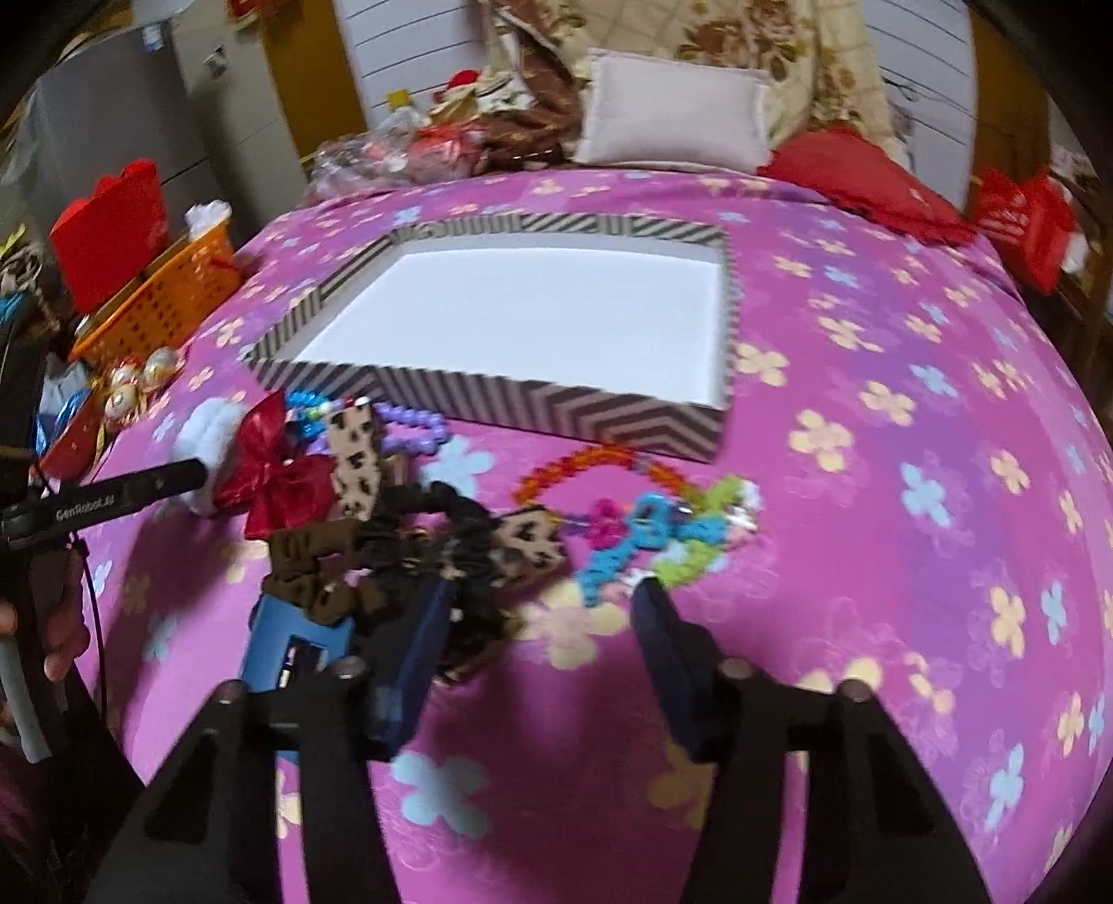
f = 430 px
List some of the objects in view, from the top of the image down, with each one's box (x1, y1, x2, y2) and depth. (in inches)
- colorful beaded bracelet: [287, 391, 451, 458]; 9.3 in
- red ribbon bow: [214, 392, 337, 540]; 7.7 in
- red beaded bracelet: [513, 444, 704, 511]; 7.6 in
- colorful beaded bracelet: [619, 474, 762, 595]; 6.5 in
- black scrunchie: [355, 482, 506, 681]; 5.8 in
- colorful beaded bracelet: [577, 493, 731, 607]; 6.3 in
- brown scrunchie: [262, 519, 385, 627]; 5.7 in

